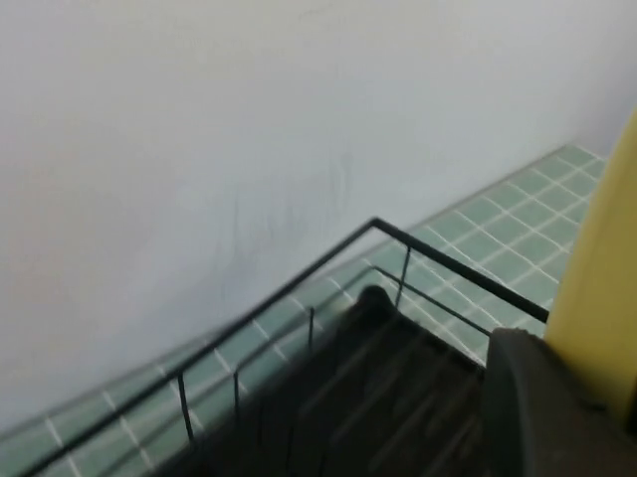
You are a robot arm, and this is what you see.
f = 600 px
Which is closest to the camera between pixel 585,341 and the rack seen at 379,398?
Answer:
It looks like pixel 585,341 is nearer.
